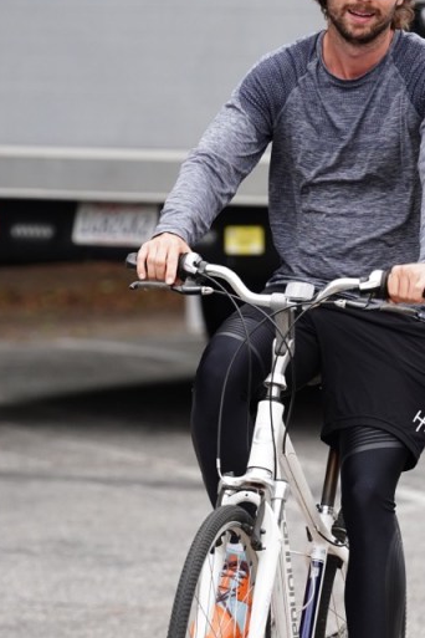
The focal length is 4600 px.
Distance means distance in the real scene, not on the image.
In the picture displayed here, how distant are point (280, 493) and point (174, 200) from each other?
2.45ft

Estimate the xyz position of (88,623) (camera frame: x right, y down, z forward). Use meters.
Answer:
(-0.40, 0.98, 14.78)

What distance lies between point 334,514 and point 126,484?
10.1 meters

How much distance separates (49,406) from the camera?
25.5m

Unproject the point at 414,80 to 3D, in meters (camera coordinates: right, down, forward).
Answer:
(0.43, -0.51, 9.82)

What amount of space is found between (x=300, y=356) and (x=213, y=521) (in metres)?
0.83

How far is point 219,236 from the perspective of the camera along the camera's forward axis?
72.6 feet

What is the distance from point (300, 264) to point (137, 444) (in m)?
12.7

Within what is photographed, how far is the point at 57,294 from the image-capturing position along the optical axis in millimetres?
38229

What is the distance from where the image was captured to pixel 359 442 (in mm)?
9654

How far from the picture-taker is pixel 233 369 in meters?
9.51

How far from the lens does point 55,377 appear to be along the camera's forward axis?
28.2m

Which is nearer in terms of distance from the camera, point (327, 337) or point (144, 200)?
point (327, 337)

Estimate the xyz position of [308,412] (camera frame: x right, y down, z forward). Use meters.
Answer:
(0.52, 0.50, 24.75)

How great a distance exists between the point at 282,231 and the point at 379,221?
0.31 m

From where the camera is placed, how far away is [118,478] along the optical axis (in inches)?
813

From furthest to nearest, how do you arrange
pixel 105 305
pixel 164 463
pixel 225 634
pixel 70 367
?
pixel 105 305, pixel 70 367, pixel 164 463, pixel 225 634

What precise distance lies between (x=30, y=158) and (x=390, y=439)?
12.9m

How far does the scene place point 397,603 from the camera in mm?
9833

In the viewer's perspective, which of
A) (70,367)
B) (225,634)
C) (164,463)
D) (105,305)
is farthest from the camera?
(105,305)

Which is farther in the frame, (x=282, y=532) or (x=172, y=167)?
(x=172, y=167)

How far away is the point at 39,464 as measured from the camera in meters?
21.4

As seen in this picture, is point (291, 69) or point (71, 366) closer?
point (291, 69)
